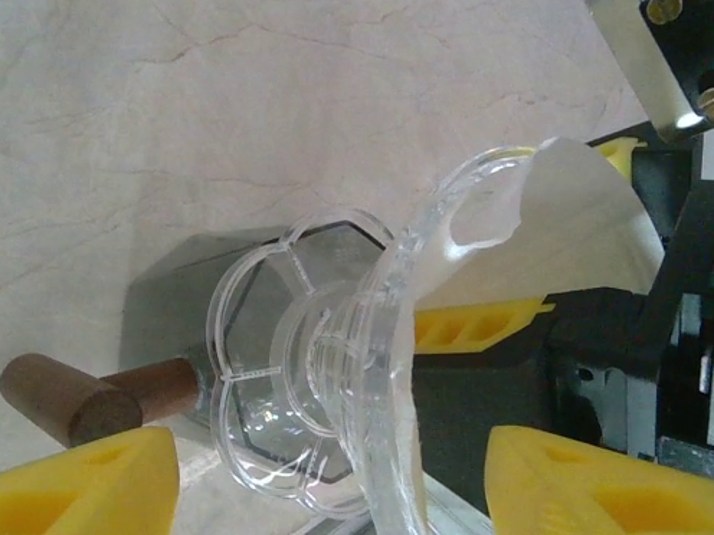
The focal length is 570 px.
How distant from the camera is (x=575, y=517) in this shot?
6.5 centimetres

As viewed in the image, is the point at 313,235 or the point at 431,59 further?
the point at 431,59

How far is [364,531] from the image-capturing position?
1.005ft

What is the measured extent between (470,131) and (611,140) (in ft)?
0.633

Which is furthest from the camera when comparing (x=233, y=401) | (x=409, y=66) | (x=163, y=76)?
(x=409, y=66)

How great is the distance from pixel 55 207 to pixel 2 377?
6.8 centimetres

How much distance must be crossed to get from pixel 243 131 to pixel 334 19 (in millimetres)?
94

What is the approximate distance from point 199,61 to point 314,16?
79 millimetres

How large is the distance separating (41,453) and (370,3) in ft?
0.947

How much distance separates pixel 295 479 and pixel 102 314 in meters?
0.115

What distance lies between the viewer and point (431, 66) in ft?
1.179

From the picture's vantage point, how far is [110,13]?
0.775ft

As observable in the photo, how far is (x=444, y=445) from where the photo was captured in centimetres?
13.7

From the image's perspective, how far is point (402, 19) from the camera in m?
0.346

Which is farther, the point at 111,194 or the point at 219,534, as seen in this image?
the point at 219,534

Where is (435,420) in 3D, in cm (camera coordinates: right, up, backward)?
(1.8, -3.5, -13.3)

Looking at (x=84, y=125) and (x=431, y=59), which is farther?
(x=431, y=59)

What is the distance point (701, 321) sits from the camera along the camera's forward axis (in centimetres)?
11.1

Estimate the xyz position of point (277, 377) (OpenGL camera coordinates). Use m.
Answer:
(-0.023, -0.032, -0.163)

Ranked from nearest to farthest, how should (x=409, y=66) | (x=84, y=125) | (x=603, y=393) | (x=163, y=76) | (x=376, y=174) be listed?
1. (x=603, y=393)
2. (x=84, y=125)
3. (x=163, y=76)
4. (x=376, y=174)
5. (x=409, y=66)

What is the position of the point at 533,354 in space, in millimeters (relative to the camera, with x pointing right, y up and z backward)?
(34, -17, -111)

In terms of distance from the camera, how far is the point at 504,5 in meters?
0.412

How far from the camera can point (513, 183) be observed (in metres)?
0.123
